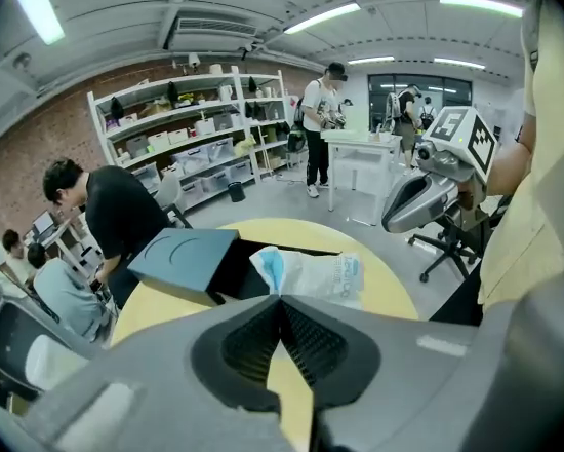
- Does the gap between the lens and the table at (x=156, y=308) exceed 520 millimeters? Answer in JSON.
- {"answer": false}
- Say which is nearer to the lens: the box at (x=238, y=274) or the surface at (x=257, y=220). Answer in JSON.
- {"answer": "box at (x=238, y=274)"}
- Does the surface at (x=354, y=136) lie beyond 2000 millimeters of the camera? Answer in JSON.
- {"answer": false}
- How far would I have to move to get from the table at (x=156, y=308) to the box at (x=238, y=274) in a straight line, in millimetres? Answer in JSON.
- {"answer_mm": 194}
- What's the z-distance of the surface at (x=245, y=145) from the camera, in millimetres? Answer in JSON.
- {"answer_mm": 2249}
